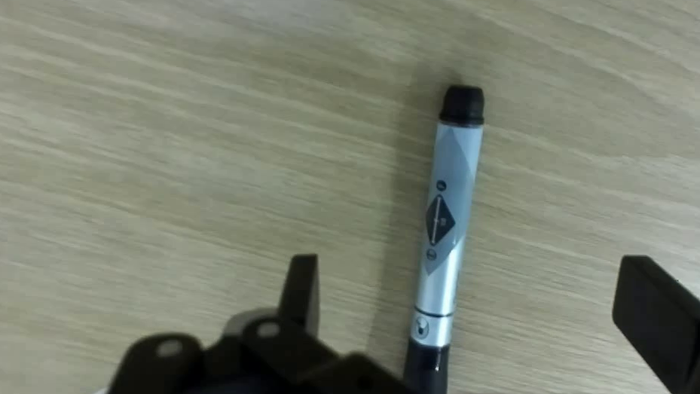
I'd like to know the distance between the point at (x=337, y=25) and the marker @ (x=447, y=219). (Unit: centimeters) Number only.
7.8

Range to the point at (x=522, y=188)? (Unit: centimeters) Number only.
21.0

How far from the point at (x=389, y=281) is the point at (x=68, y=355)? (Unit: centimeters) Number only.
13.3

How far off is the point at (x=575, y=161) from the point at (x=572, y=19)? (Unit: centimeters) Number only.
5.1

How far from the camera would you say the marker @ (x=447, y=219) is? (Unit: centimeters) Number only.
19.8

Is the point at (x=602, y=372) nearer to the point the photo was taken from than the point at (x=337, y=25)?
No.

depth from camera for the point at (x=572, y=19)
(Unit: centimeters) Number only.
19.2

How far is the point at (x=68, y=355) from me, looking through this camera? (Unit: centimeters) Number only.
22.4

